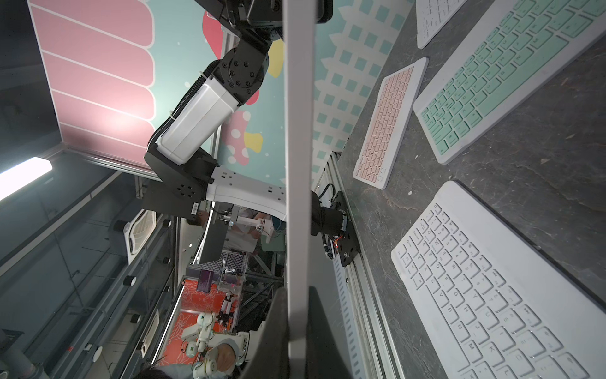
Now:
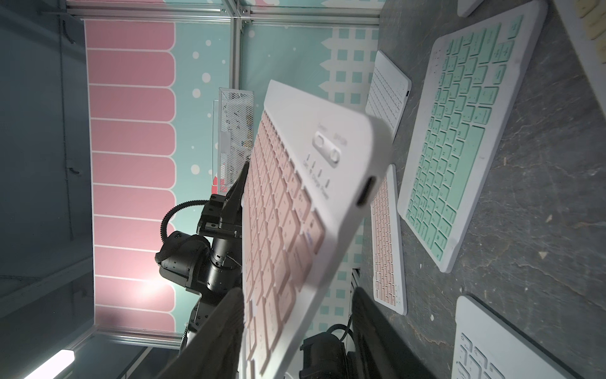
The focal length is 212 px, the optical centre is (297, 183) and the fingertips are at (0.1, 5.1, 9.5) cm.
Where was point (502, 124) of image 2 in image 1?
[590, 43]
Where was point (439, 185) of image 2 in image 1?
[477, 90]
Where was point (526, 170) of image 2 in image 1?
[580, 93]
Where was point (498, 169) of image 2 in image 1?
[552, 88]
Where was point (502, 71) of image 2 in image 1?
out of view
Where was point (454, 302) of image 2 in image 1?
[438, 184]
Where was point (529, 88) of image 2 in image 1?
out of view
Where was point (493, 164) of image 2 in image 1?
[550, 82]
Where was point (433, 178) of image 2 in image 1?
[474, 82]
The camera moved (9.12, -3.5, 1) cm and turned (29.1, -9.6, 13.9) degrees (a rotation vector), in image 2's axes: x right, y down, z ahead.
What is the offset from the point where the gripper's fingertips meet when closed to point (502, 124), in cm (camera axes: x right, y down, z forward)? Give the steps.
In image 1: (590, 43)
Lens distortion: small, but non-square pixels can throw off triangulation
Depth by eye ~ 18.7 cm
Right of the camera ~ 18.1 cm
Down from the camera ~ -4.9 cm
From the fingertips = (right, down, depth) - fingertips = (18.1, -4.9, 18.7) - (0.1, 5.1, 9.5) = (18.0, -10.0, 9.2) cm
Between the fingers? no
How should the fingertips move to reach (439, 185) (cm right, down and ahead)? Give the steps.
In image 1: (477, 90)
Lens distortion: small, but non-square pixels can throw off triangulation
Depth by eye ~ 27.1 cm
Right of the camera = (x - centre x) * depth / focal length = (439 - 297) * 27.1 / 212 = 18.2 cm
Down from the camera = (y - centre y) * depth / focal length = (185 - 183) * 27.1 / 212 = 0.3 cm
From the fingertips = (right, down, depth) - fingertips = (18.2, 0.3, 27.1) - (0.1, 5.1, 9.5) = (18.1, -4.8, 17.6) cm
Between the fingers? no
